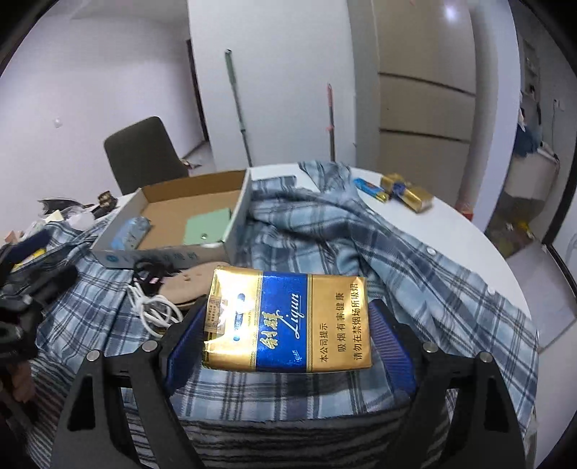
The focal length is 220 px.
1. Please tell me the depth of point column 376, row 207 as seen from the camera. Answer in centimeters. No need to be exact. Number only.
33
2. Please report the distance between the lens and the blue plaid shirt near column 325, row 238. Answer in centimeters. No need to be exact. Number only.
24
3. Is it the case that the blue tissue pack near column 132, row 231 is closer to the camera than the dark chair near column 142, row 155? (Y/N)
Y
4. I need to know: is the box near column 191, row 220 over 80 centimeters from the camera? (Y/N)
N
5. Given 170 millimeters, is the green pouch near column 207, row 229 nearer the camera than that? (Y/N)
N
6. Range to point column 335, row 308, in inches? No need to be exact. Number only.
4
